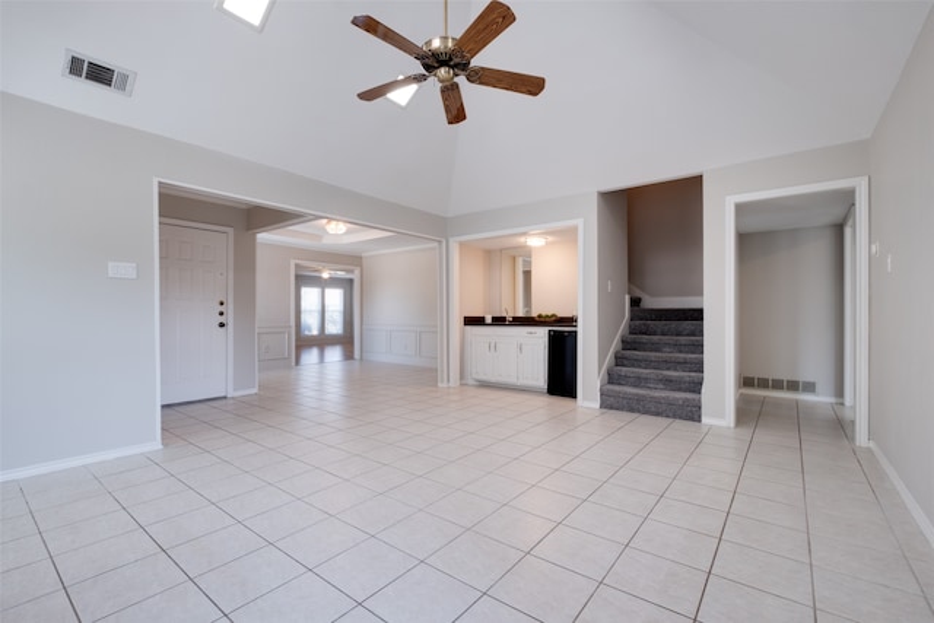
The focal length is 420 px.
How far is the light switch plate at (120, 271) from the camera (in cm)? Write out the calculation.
Endpoints: (107, 269), (137, 271)
True size ≈ 23.8 cm
Size in the image = √((137 − 107)² + (271 − 269)²) = 30 px
Depth = focal length × true size ÷ size in the image = 420 × 23.8 ÷ 30 = 333.2 cm
